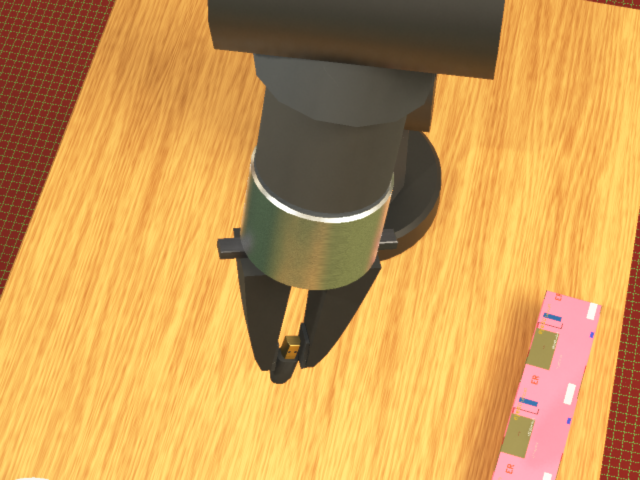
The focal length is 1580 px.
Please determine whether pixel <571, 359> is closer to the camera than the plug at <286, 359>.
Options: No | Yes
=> No
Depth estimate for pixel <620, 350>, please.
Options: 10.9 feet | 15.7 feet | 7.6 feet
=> 7.6 feet
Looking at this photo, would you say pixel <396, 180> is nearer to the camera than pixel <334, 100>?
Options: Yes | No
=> No
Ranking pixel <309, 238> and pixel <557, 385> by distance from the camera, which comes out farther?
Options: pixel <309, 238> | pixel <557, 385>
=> pixel <557, 385>
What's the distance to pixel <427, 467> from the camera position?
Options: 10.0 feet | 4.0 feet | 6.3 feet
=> 4.0 feet
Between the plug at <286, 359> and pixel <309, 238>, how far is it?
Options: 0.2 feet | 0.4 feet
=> 0.4 feet
